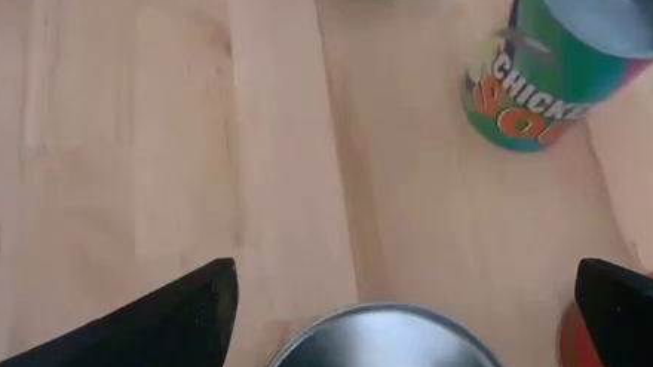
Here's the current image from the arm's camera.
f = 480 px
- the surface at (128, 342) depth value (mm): 69
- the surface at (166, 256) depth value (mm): 210
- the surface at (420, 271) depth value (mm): 215
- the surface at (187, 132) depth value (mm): 231
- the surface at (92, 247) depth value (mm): 209
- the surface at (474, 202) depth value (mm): 229
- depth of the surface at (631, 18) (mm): 178
